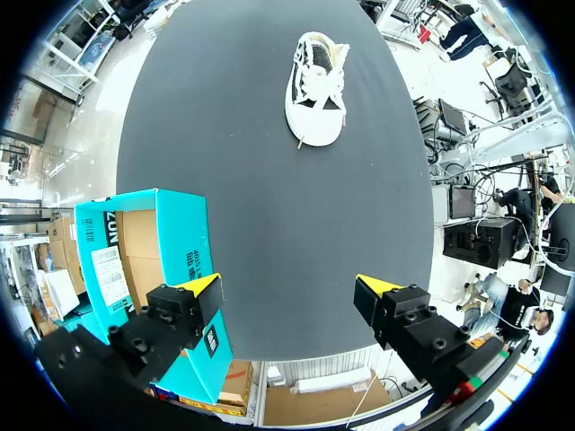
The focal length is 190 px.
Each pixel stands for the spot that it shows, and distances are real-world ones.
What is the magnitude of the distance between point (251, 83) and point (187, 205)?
0.26m

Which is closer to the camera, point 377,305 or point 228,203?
point 377,305

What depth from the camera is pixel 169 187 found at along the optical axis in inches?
12.13

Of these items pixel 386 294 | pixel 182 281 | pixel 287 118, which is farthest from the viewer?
pixel 287 118

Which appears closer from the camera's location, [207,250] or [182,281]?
[182,281]

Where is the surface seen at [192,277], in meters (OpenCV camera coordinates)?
(-0.135, 0.092, 0.230)

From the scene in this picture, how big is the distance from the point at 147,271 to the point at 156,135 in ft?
0.95

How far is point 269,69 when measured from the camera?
30.9 cm

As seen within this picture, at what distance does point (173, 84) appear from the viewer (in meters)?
0.30

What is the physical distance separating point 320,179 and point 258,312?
0.27 m

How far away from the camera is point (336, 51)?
0.773 feet

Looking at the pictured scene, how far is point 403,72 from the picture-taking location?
1.11m

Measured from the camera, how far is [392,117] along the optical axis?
31.5 cm

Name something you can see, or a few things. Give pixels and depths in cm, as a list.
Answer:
- box [153,260]: 30.5 cm
- shoe [316,87]: 23.5 cm

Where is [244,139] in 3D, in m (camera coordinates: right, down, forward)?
(-0.078, -0.125, 0.310)

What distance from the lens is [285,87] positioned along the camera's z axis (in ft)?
1.02

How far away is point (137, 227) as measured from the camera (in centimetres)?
30.5

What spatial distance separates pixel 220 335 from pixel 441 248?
1.56m
